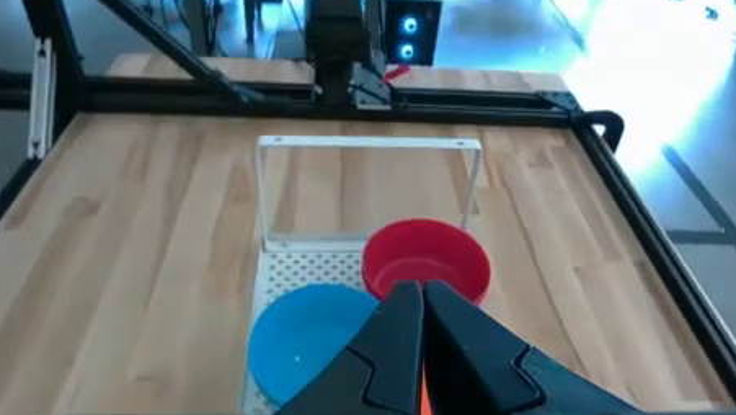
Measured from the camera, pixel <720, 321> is 52 centimetres away.
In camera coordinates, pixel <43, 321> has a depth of 49 centimetres.
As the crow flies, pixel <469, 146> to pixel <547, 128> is 36 centimetres.
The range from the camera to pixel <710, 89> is 296 centimetres.
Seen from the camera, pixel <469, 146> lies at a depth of 50 centimetres.
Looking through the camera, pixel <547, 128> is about 80 centimetres away.
